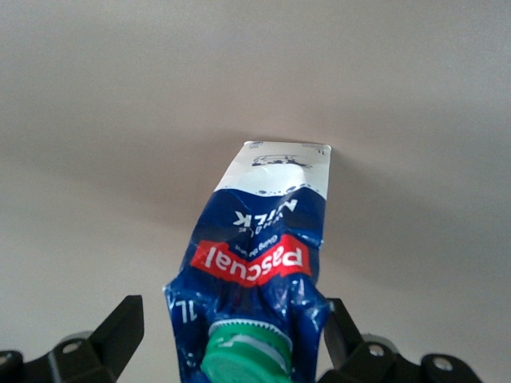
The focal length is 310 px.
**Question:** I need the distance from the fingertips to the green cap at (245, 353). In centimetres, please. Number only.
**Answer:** 6.8

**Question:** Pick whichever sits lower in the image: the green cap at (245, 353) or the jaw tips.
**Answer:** the green cap at (245, 353)

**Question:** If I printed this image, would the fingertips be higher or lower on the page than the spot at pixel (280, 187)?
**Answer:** lower

